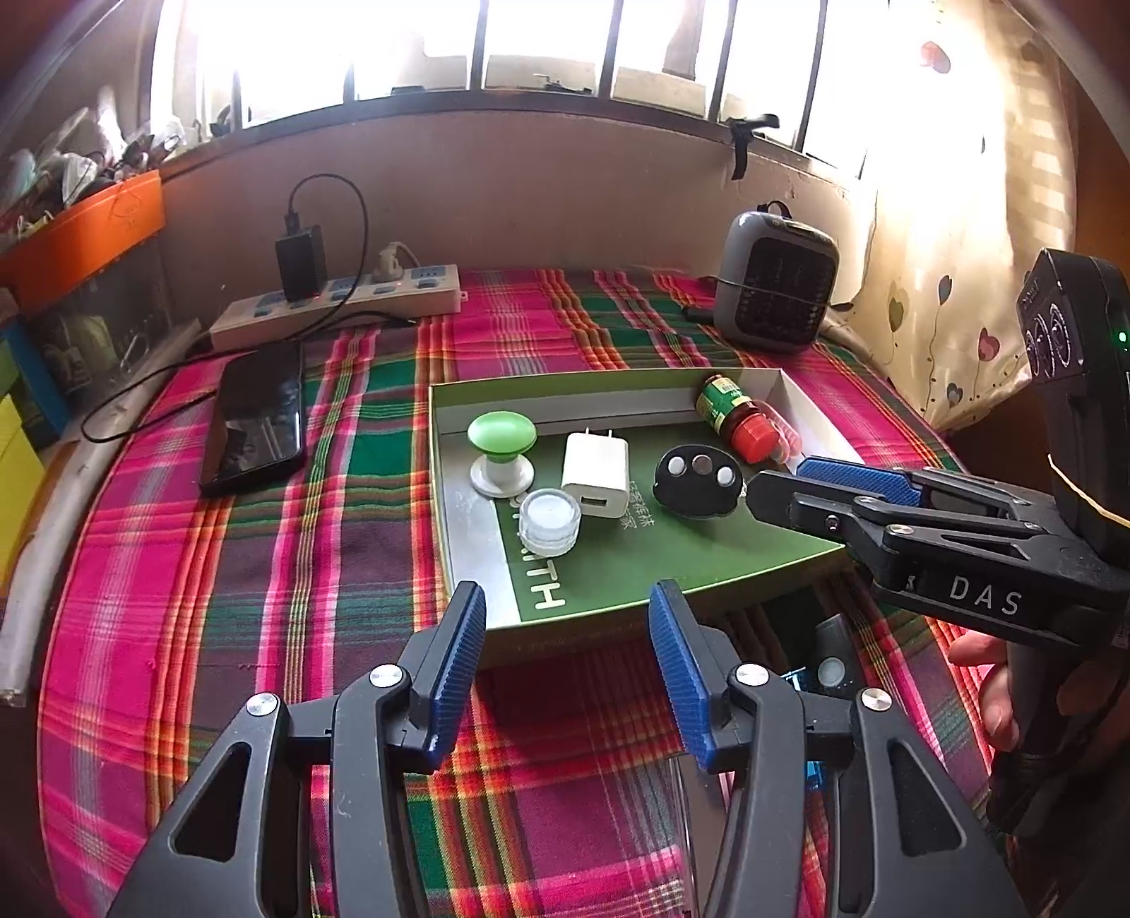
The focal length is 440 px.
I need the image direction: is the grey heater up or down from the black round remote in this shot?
up

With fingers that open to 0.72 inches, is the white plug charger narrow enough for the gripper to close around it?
no

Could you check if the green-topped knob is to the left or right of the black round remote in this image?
left

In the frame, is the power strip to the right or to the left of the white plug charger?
left

